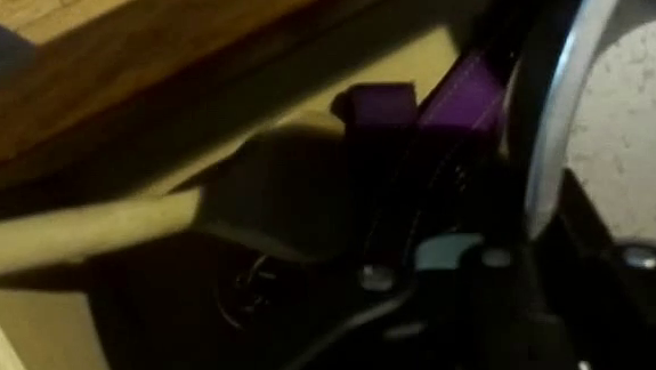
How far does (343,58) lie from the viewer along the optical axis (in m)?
0.342

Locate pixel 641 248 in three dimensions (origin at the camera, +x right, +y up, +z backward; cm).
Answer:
(4.9, -1.0, -12.9)

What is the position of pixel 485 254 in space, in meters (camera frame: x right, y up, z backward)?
(0.025, -0.011, -0.131)

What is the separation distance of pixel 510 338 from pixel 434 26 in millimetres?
263

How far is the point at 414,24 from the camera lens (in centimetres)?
34.7

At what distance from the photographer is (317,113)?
0.337 metres

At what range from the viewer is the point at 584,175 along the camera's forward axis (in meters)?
0.230

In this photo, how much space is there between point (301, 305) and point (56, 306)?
0.126 meters

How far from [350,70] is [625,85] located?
5.38 inches

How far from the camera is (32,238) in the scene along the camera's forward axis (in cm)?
17.8

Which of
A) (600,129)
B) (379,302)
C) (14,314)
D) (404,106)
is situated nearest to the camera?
(379,302)

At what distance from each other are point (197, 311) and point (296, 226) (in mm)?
65

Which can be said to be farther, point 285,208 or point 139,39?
point 285,208

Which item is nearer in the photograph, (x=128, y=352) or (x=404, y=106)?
(x=128, y=352)

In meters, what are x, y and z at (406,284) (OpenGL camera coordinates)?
(0.012, -0.015, -0.124)

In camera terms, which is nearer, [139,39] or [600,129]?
[139,39]

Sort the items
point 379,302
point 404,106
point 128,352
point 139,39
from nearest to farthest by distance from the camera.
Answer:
1. point 379,302
2. point 139,39
3. point 128,352
4. point 404,106

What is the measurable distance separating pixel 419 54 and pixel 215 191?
0.455 ft

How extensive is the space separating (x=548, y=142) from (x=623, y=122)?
0.100 m

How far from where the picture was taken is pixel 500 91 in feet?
1.119

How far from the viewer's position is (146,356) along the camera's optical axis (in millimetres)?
296

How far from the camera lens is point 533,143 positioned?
0.145 metres

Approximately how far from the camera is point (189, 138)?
333mm
